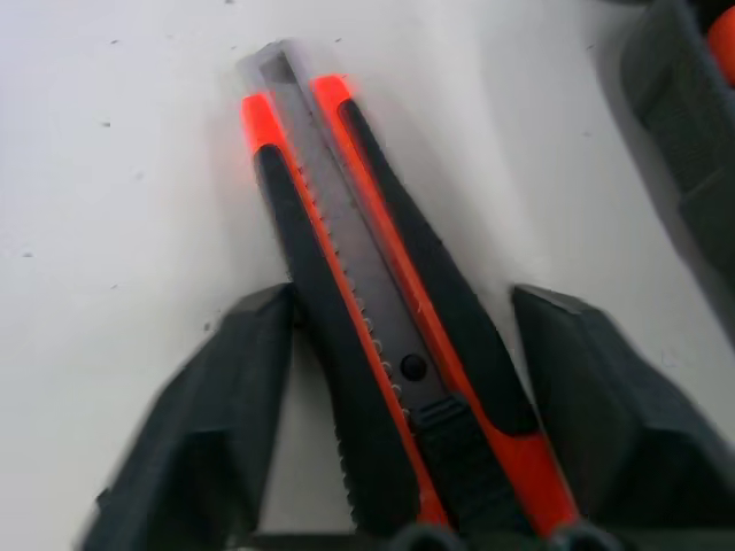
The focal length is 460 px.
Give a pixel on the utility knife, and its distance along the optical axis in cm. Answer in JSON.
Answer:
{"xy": [379, 344], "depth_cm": 9.1}

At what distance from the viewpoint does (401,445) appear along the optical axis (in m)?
0.080

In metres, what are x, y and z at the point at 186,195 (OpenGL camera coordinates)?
(-0.044, 0.020, -0.109)

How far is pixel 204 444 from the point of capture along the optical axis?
6.2cm

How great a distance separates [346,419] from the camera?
0.275ft

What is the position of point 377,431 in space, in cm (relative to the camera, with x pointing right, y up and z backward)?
(0.2, -2.8, -8.1)

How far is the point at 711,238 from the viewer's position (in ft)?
0.326

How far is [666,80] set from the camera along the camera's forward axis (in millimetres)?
104

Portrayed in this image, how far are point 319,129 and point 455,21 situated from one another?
53 millimetres

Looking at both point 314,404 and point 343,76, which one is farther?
point 343,76

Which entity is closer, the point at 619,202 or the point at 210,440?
the point at 210,440

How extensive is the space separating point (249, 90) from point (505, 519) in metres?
0.112

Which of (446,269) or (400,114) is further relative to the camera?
(400,114)

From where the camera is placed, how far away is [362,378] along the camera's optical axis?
0.279 feet

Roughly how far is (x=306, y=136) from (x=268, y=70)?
0.075 ft

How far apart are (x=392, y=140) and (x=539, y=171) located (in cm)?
3.7

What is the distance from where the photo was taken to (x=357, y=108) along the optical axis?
0.108m

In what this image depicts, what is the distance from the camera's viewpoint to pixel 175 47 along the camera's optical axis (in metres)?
0.121
